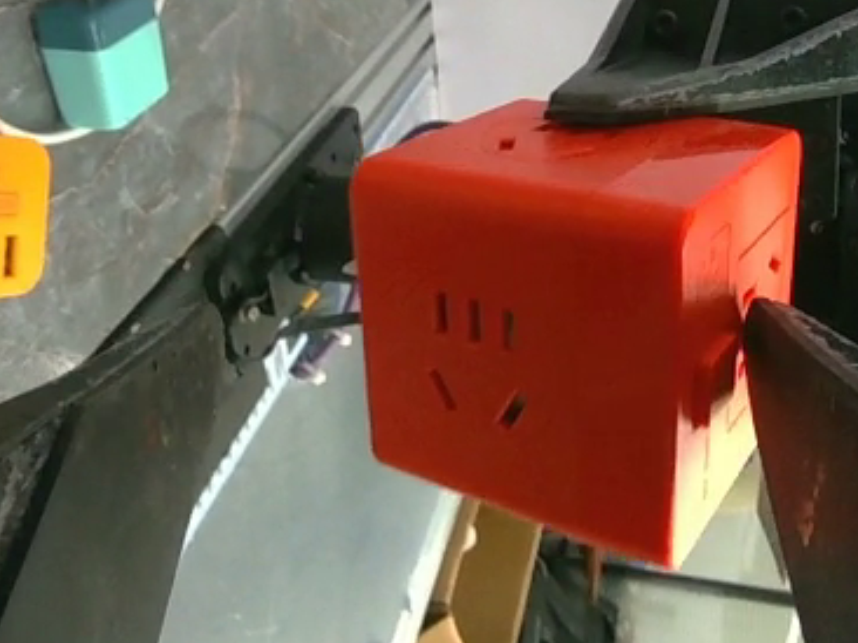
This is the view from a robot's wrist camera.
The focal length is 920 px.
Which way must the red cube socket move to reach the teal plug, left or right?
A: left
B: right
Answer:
A: left
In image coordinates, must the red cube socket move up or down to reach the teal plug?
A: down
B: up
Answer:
B: up
